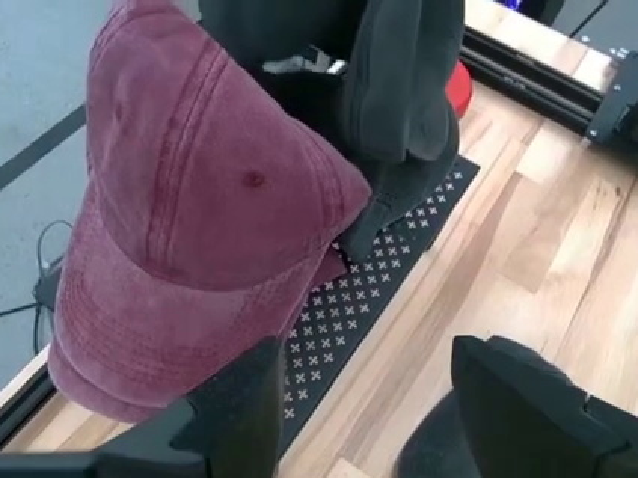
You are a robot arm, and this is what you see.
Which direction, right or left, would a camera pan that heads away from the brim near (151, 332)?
Right.
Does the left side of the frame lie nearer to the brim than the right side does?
Yes.
